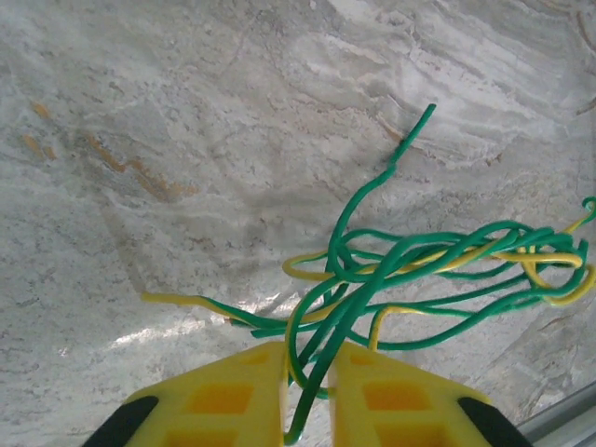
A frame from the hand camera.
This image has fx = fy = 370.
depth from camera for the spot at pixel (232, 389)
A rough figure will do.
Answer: 3 in
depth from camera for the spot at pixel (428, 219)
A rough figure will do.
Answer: 6 in
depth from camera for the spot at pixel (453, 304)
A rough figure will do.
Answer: 7 in
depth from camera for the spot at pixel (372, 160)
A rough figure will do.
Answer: 6 in
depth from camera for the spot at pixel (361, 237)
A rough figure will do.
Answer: 6 in
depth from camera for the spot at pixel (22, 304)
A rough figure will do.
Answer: 4 in
